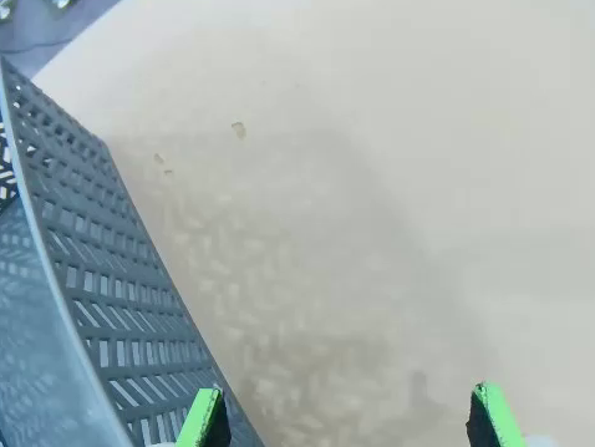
the point at x=197, y=360 observed depth ... 234 millimeters.
the point at x=293, y=150 distance to camera ... 276 millimeters.
depth at the point at x=559, y=65 ... 251 millimeters.
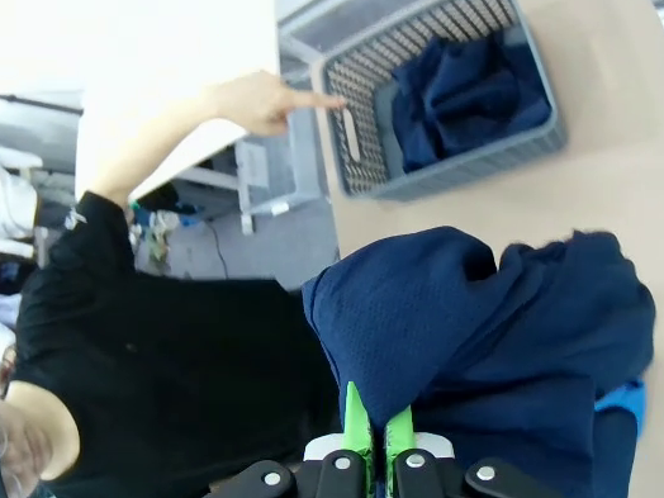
the point at x=380, y=0 observed depth ... 1818 millimeters.
the point at x=288, y=341 distance to camera ... 785 millimeters.
depth at the point at x=249, y=383 ... 688 millimeters.
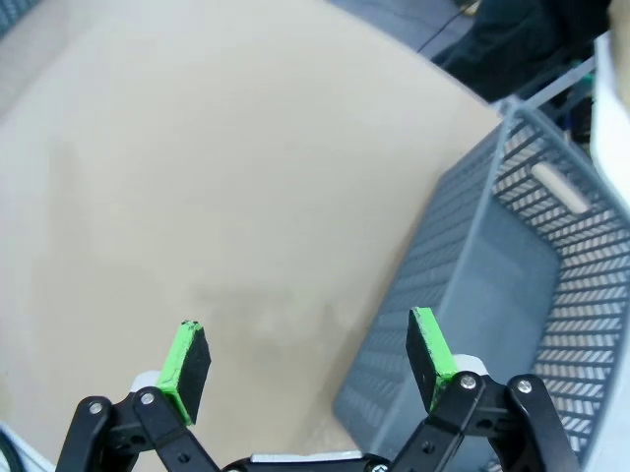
the point at x=148, y=206 observed depth ... 293 millimeters.
the point at x=560, y=386 distance to camera ... 285 millimeters.
depth at the point at x=135, y=244 ... 285 millimeters.
